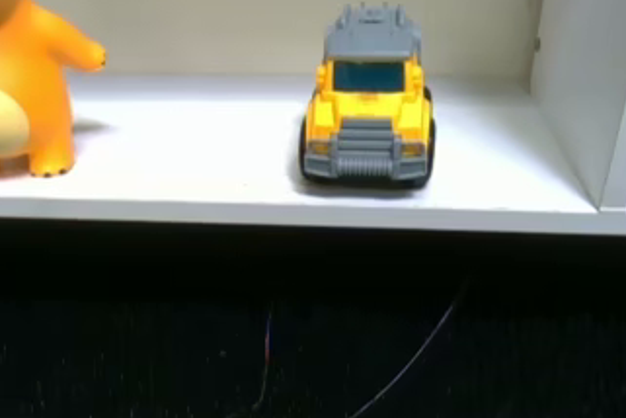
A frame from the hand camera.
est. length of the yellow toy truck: 3.1 in
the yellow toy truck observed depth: 11.0 in
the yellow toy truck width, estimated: 2.1 in
